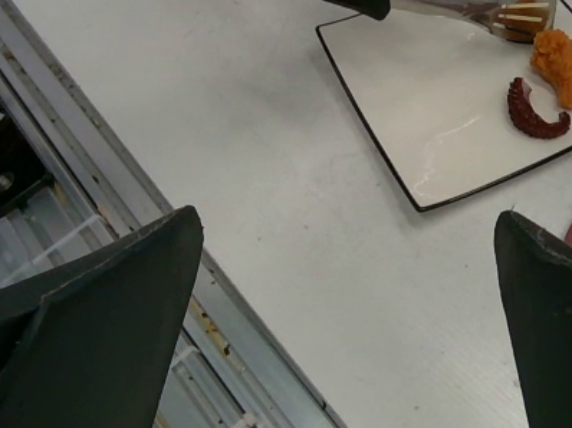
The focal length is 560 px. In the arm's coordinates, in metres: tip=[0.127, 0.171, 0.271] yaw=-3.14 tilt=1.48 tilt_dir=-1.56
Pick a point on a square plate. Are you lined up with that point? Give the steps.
Square plate: pixel (424, 79)
Spot straight below the gripper: (411, 407)
Gap right in the image ≈ 0.021 m
Gap up in the image ≈ 0.261 m
Image right, in the arm's axes = (cos(yaw), sin(yaw)) = (cos(-3.14), sin(-3.14)) = (-1.000, -0.002)
Image up, in the arm's axes = (-sin(yaw), cos(yaw)) = (0.002, -1.000)
Move = gap right × image right + gap up × image up = 0.021 × (-1.000, -0.002) + 0.261 × (0.002, -1.000) = (-0.020, -0.261) m
Goal = tip + move = (0.127, 0.171) + (-0.020, -0.261) = (0.107, -0.090) m
Distance to move = √((-0.020)² + (-0.261)²) = 0.262 m
Lined up (within 0.02 m)? 0.262 ≥ 0.02, so no
